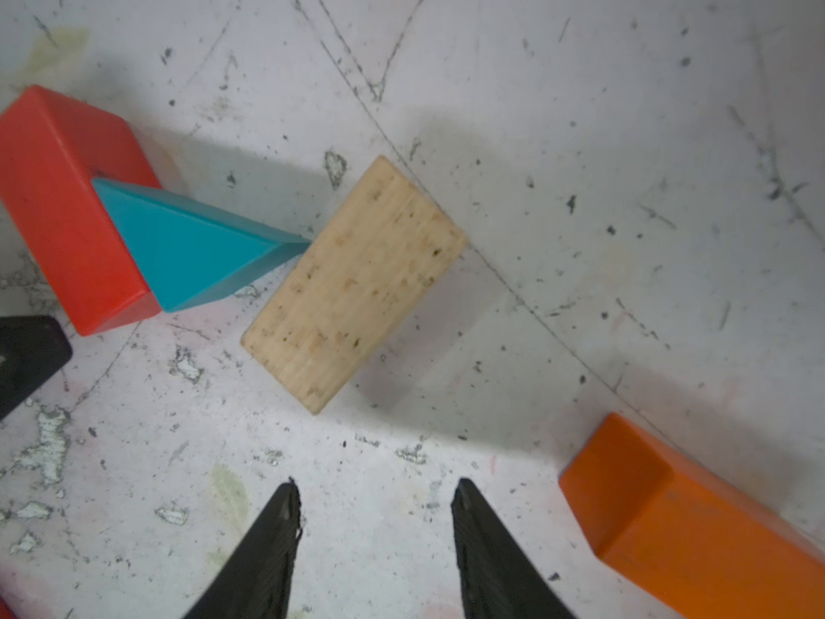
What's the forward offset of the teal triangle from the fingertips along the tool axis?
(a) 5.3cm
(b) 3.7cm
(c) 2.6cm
c
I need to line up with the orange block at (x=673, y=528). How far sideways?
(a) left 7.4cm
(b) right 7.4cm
b
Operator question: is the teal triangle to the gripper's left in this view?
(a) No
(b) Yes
b
